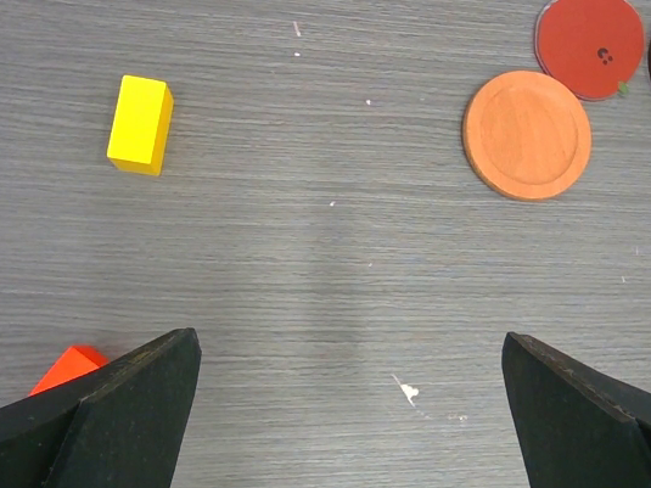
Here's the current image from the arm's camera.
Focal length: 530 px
If you measured the yellow block at (140, 125) with a tape, what would you get along its longest side?
A) 117 millimetres B) 55 millimetres
Answer: B
Distance of the table at (330, 226) from the lens?
A) 157 millimetres B) 334 millimetres C) 229 millimetres
Answer: B
Depth to the yellow block at (140, 125), please.
A) 300 millimetres B) 464 millimetres C) 193 millimetres D) 125 millimetres
Answer: A
